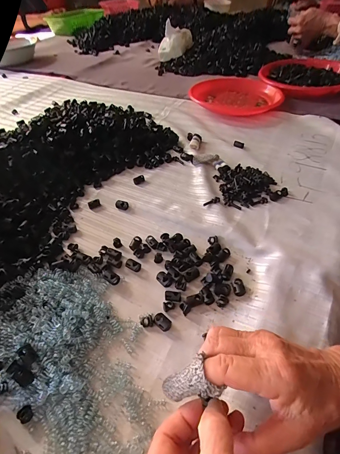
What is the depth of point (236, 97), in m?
0.630
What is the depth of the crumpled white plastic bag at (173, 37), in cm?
92.4
